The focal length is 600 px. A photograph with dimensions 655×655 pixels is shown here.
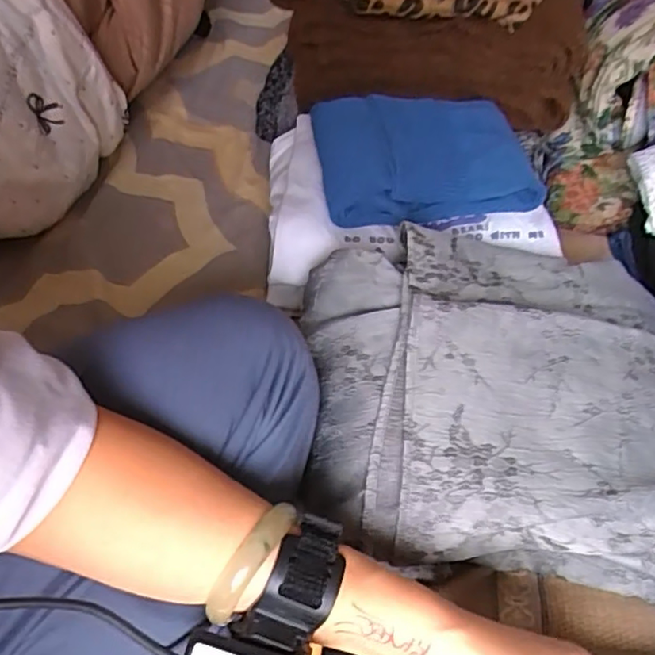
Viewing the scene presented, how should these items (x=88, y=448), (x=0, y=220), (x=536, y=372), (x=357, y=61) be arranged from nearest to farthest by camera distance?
(x=88, y=448)
(x=536, y=372)
(x=0, y=220)
(x=357, y=61)

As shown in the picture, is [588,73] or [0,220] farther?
[588,73]

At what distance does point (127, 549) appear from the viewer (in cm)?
28.6

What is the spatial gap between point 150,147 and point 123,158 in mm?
37

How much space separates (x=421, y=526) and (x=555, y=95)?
18.44 inches

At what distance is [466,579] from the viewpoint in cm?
40.8

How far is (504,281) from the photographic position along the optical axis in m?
0.455

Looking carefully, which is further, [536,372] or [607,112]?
[607,112]

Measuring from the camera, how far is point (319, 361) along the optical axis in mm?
457

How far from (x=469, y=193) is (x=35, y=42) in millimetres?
423

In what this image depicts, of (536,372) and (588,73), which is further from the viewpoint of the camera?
(588,73)

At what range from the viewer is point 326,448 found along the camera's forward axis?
1.329ft

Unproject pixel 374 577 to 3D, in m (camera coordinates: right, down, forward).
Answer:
(0.024, 0.129, 0.308)

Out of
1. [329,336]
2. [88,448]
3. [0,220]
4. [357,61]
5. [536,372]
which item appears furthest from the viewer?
[357,61]

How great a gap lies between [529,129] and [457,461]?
440mm

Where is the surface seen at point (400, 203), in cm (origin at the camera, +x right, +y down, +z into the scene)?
(6.4, -10.8, 52.0)

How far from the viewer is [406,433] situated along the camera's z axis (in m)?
0.381

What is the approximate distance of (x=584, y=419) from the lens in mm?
389

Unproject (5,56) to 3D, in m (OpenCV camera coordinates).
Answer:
(-0.286, -0.241, 0.533)

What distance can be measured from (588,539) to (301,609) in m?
0.189

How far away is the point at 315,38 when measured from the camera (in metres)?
0.614

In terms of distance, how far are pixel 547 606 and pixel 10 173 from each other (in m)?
0.565

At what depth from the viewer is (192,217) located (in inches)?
26.02
